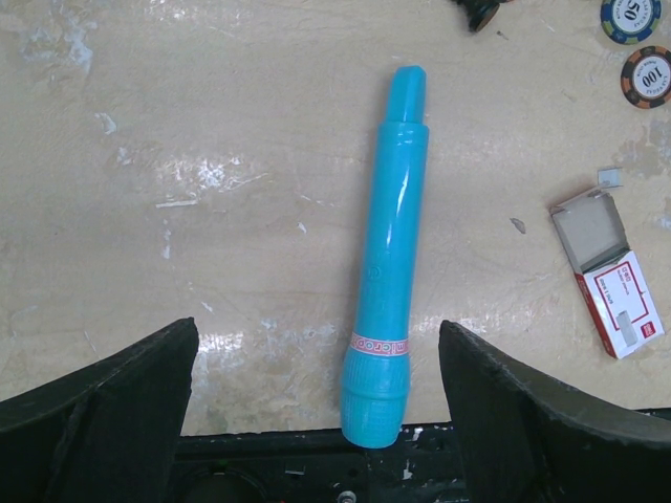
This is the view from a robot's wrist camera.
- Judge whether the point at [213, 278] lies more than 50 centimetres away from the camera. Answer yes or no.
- no
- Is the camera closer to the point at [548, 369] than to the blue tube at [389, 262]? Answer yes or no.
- no
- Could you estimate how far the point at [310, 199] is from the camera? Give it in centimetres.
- 29.6 centimetres.
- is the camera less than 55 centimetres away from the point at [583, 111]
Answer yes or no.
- yes
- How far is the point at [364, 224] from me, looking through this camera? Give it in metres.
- 0.300 metres or so.
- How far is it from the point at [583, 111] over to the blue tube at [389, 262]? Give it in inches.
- The distance is about 6.7 inches.
